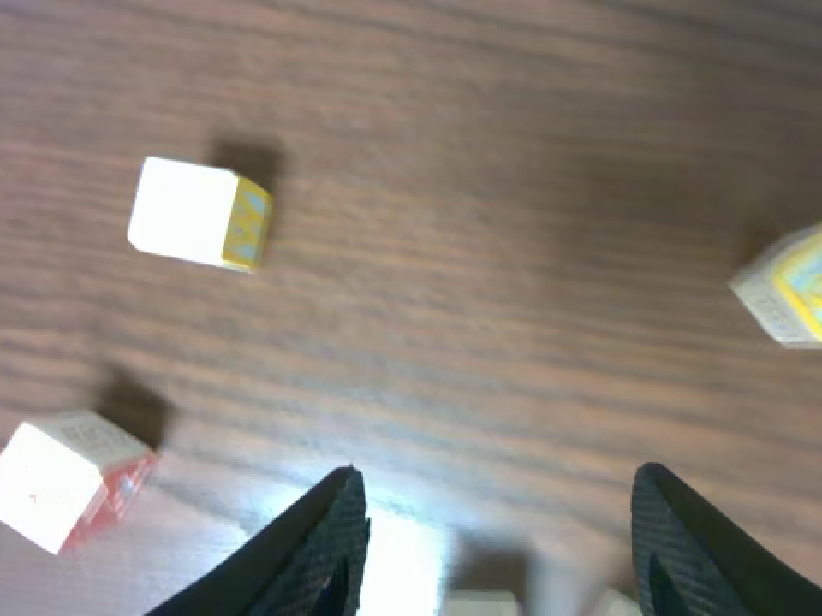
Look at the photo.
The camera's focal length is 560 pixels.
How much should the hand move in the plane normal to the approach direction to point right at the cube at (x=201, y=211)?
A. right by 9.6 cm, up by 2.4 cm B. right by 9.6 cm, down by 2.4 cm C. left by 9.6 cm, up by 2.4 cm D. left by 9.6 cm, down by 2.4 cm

C

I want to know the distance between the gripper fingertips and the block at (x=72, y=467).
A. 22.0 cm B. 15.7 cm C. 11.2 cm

B

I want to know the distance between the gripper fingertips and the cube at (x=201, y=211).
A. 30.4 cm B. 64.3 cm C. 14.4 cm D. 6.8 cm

C

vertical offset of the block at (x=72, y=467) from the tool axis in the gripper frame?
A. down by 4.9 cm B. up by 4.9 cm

A

